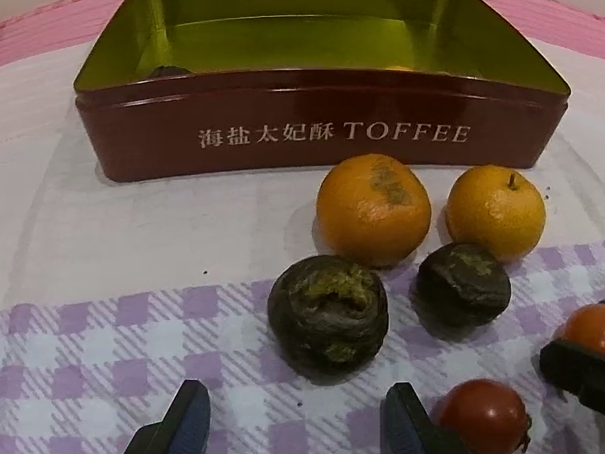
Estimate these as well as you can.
Getting the dark wrinkled fruit at 327,304 to the red tomato at 486,413 means moving it which way on screen, right or left?
Right

Looking at the picture, is the red tomato at 486,413 down or up from the dark wrinkled fruit at 327,304? Just say which.
Down

Is a finger opening of 8 centimeters too small for the dark wrinkled fruit at 327,304?
Nope

